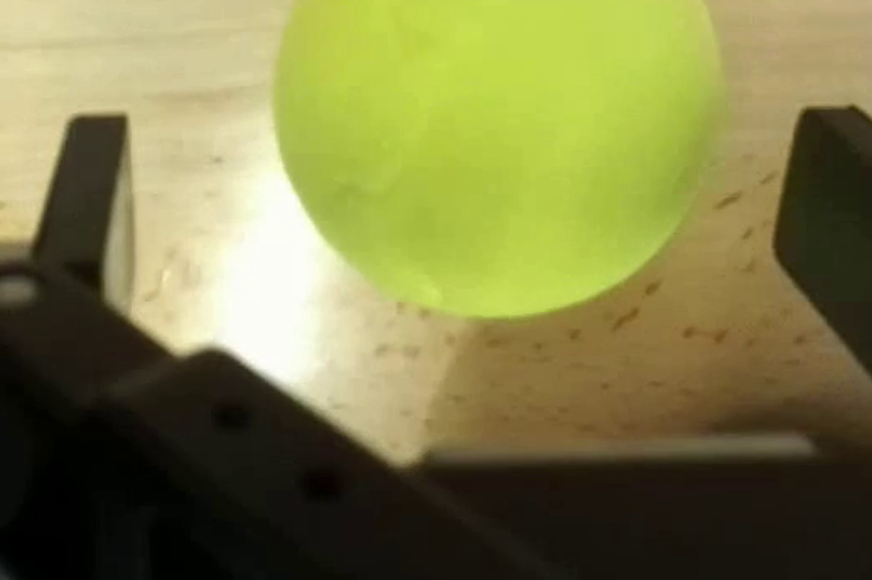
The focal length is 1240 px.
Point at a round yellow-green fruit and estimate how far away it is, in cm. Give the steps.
Position in the image: (500, 93)
Opposite edges: (284, 34), (707, 161)
Size in pixels = sqrt((707 - 284)**2 + (161 - 34)**2) = 442 px
Actual size ~ 5.6 cm
Depth = focal length * actual size / size in pixels = 1240 * 5.6 / 442 = 15.7 cm
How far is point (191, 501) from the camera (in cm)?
8.3
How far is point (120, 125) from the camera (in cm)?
14.8
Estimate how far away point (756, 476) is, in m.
0.092
